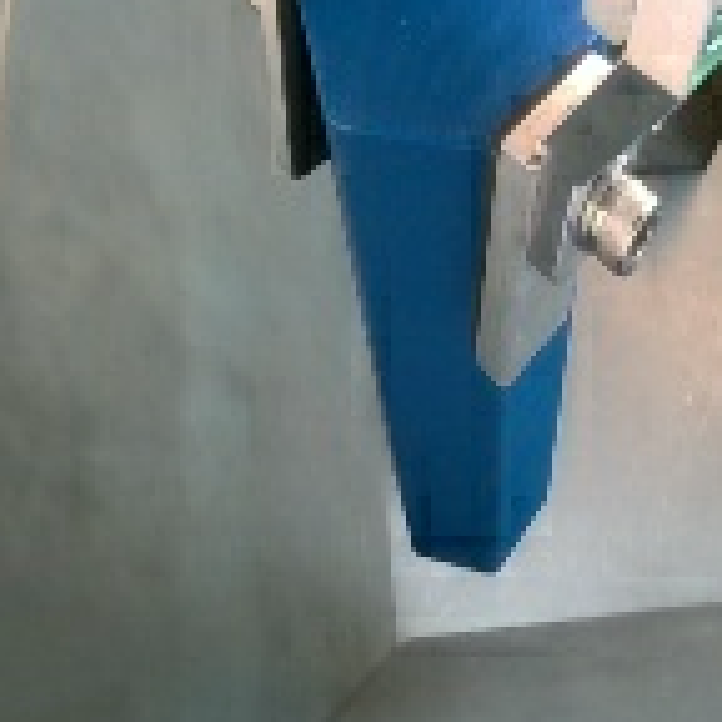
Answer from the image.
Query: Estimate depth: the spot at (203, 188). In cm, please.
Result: 34.4
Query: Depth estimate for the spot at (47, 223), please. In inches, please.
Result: 10.8
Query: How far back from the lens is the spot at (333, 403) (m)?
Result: 0.367
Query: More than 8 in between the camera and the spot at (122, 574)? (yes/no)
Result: Yes
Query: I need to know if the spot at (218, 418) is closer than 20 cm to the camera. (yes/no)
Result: No
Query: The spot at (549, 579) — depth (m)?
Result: 0.375
